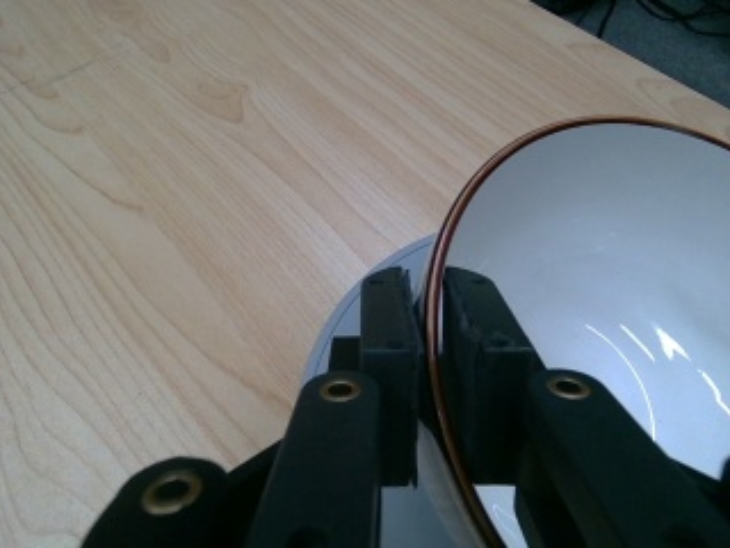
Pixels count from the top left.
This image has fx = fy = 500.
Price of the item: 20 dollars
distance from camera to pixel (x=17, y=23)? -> roughly 29.2 centimeters
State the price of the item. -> The item costs 20 dollars.
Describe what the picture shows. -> A black robotic gripper is holding the brown rim of a white bowl, with a light wood-patterned tabletop around it and a grey round object underneath.
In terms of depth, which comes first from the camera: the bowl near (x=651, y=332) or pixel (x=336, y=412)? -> pixel (x=336, y=412)
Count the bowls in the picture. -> One bowl.
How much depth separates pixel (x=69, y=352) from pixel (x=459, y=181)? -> roughly 3.6 centimeters
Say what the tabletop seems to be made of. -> It seems to be made of light-coloured wood or a wood-look laminate.
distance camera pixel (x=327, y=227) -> roughly 20.6 centimeters
